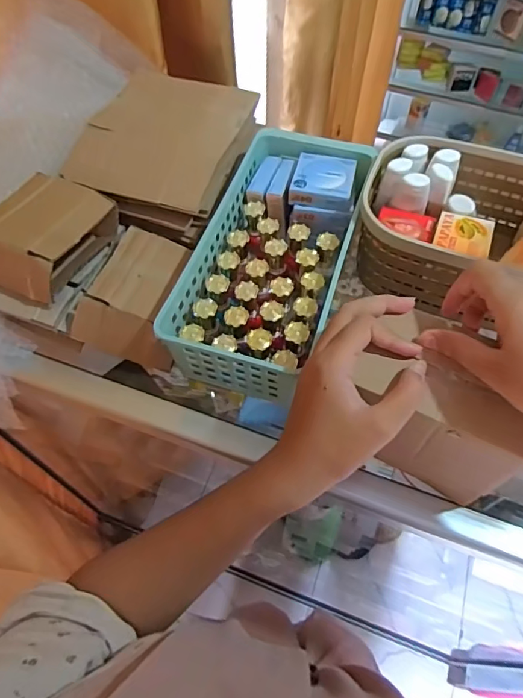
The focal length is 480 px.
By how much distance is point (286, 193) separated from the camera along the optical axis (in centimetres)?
50.2

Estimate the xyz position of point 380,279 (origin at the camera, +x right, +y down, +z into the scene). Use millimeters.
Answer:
(121, -71, 485)

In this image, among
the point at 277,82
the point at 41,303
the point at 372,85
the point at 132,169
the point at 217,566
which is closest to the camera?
the point at 217,566

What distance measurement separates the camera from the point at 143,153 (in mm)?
505

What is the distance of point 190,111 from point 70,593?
49.1 centimetres

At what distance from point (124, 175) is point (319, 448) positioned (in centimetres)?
35.0

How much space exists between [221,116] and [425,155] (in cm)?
22.8

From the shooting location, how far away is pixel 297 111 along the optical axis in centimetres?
112.7

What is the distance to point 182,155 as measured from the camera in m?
0.499

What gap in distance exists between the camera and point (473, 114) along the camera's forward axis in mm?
1688

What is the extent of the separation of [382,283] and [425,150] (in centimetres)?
14.8

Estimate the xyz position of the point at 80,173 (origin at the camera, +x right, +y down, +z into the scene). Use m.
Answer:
(-0.191, -0.184, 0.501)

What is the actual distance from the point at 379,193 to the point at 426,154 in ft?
0.202

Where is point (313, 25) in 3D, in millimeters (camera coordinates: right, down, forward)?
(105, -657, 967)

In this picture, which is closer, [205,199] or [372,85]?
[205,199]

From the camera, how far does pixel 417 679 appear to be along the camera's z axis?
119.6 centimetres

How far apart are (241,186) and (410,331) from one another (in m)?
0.260

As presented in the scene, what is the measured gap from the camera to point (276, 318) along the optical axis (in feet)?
1.423

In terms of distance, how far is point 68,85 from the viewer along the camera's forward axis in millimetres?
613

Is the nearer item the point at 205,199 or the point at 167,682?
the point at 167,682

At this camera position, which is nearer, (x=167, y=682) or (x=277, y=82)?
(x=167, y=682)

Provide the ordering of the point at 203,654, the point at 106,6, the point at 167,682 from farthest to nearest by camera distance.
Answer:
1. the point at 106,6
2. the point at 203,654
3. the point at 167,682

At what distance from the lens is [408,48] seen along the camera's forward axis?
65.54 inches
